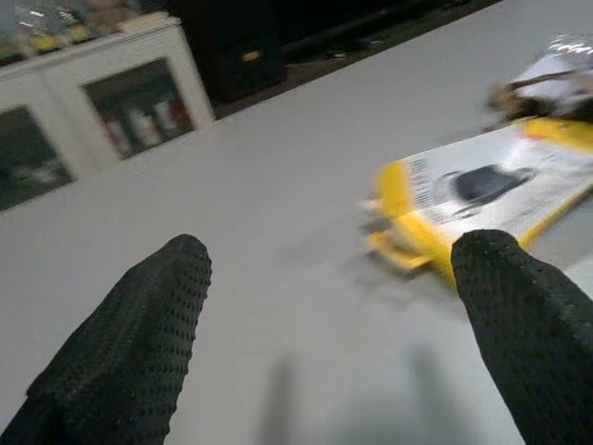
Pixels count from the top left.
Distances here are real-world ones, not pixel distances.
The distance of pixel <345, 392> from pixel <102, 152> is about 101 cm.
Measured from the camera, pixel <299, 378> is 22 cm away.
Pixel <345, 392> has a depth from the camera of 21 cm.
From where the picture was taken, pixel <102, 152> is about 100 cm away.
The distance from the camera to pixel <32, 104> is 90 cm.
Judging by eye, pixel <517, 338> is 7 cm from the camera.
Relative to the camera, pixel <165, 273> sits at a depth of 8 cm.
